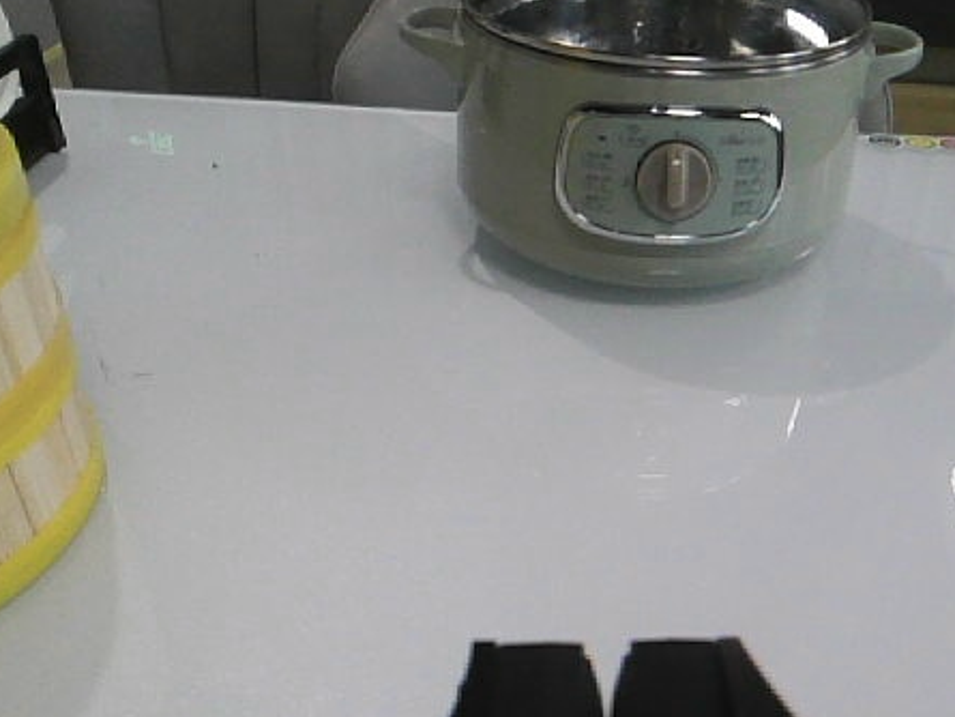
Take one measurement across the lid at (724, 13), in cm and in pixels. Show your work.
Actual size ≈ 23.1 cm
Edges: (464, 5), (869, 19)
Size in pixels = √((869 − 464)² + (19 − 5)²) = 405 px
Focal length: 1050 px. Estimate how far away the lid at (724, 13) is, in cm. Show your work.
Distance from the camera = focal length × actual size ÷ size in pixels = 1050 × 23.1 ÷ 405 = 59.9 cm
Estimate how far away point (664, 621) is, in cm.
41.4
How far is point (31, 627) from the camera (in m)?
0.40
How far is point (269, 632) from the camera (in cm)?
40.4
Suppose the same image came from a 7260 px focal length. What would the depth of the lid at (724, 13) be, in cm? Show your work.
Distance from the camera = focal length × actual size ÷ size in pixels = 7260 × 23.1 ÷ 405 = 414.1 cm
